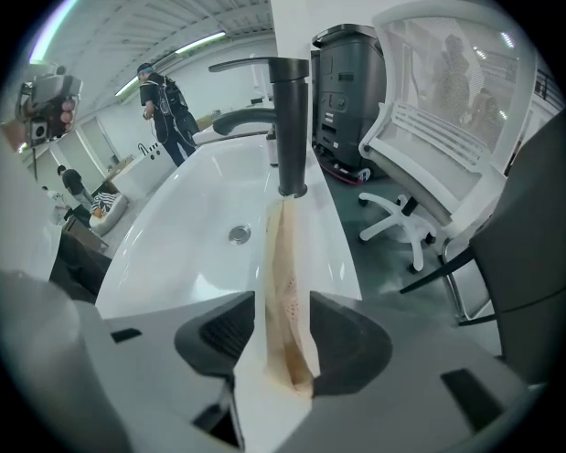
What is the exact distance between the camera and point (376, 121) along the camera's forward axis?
0.40m

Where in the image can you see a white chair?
[447, 131]

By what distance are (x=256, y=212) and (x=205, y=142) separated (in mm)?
584

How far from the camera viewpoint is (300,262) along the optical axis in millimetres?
150

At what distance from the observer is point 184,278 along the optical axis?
0.844 ft

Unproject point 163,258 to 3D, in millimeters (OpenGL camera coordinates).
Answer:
(-250, -66, -231)

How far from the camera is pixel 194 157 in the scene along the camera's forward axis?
38.7 cm

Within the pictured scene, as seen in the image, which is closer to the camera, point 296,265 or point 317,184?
point 296,265

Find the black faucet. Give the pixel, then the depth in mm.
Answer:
[291,121], 132 mm

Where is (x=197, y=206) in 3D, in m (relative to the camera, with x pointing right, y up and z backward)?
(-0.235, 0.054, -0.340)

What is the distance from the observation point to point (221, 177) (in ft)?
1.41

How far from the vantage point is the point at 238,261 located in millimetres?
295

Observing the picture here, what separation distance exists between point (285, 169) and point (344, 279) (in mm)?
156

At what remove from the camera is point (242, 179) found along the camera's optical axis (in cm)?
44.7

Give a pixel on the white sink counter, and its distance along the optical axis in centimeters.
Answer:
[334, 240], 15.7 centimeters

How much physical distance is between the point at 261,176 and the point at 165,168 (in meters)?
3.36

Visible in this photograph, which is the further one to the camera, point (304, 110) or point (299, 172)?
point (299, 172)

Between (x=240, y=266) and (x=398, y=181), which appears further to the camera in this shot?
(x=398, y=181)

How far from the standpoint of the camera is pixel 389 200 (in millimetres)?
806

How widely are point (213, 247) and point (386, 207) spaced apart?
0.81 metres
